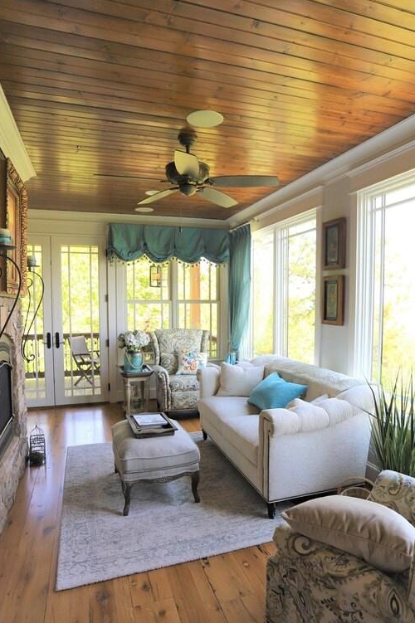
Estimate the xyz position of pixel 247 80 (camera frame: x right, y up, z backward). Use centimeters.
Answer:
(23, 132, -239)

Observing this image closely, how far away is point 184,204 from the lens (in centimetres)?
529

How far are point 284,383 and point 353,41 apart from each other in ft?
8.08

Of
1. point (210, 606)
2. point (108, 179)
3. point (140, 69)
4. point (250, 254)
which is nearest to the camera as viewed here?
point (210, 606)

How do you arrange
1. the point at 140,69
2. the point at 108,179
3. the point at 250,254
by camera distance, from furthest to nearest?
the point at 250,254
the point at 108,179
the point at 140,69

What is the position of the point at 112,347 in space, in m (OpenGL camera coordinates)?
(-1.37, -0.53, -5.97)

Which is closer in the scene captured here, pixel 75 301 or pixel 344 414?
pixel 344 414

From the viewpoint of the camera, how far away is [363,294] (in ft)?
11.1

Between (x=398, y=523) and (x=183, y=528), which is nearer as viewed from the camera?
(x=398, y=523)

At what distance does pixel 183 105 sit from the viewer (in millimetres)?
2707

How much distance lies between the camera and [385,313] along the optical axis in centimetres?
322

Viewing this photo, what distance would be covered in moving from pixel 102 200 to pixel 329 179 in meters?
2.81

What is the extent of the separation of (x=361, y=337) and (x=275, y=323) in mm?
1610

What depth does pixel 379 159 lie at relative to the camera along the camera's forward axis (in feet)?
10.3

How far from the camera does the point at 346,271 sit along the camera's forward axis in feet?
11.7

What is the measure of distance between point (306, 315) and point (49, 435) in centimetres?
307

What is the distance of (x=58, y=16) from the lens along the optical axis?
6.18 feet

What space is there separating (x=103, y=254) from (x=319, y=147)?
354 centimetres

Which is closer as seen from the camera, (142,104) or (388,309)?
(142,104)

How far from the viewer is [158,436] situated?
9.51ft

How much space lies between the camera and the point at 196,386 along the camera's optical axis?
5055mm

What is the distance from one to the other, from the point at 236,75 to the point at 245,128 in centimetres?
75

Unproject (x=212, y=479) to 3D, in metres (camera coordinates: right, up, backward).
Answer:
(0.05, -1.38, -3.28)
